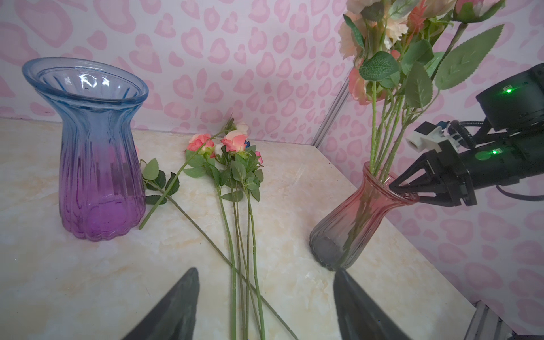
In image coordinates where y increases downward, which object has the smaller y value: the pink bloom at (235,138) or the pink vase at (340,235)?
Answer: The pink bloom
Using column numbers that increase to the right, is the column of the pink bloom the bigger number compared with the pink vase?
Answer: No
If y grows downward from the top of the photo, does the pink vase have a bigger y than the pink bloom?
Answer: Yes
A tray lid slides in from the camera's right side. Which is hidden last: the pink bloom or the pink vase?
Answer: The pink bloom
